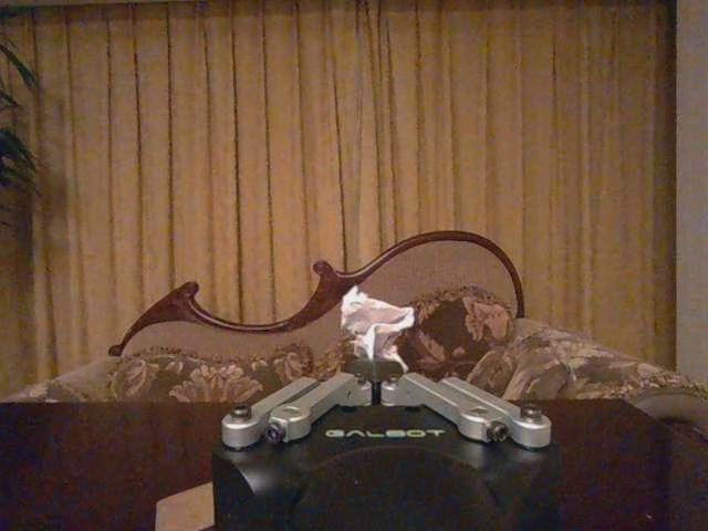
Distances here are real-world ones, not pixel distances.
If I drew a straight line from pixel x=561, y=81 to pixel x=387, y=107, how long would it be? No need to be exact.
0.9 meters.
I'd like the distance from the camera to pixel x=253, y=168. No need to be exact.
2.3 meters.
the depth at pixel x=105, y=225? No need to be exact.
2.3 meters.
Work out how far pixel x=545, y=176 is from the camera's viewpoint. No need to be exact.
2.2 meters.
